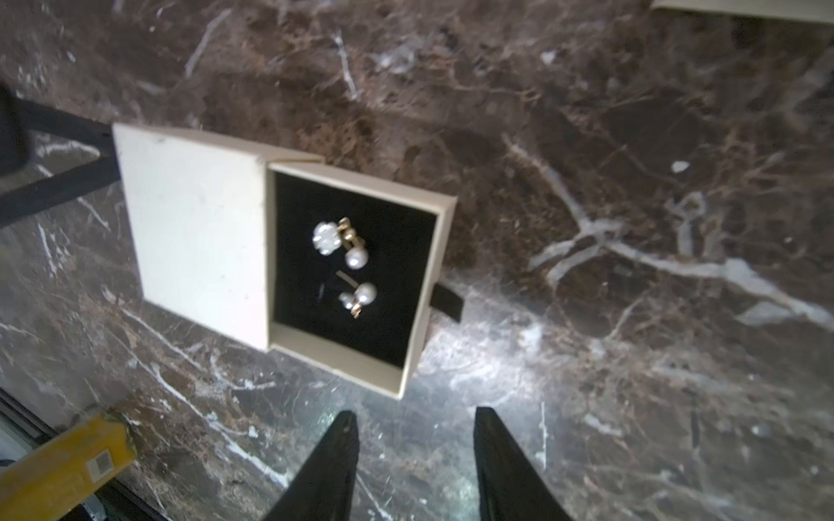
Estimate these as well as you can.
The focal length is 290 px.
<question>Exercise: find the lateral displacement from the fingertips to the cream cardboard jewelry box at (198, 179).</question>
<answer>Left by 8.6 cm.</answer>
<question>Tell me the gap between the fingertips and the earring at (331, 235).</question>
<answer>7.1 cm.</answer>
<question>How much farther forward along the tool axis is the cream cardboard jewelry box at (198, 179) than the fingertips?</question>
<answer>5.2 cm.</answer>
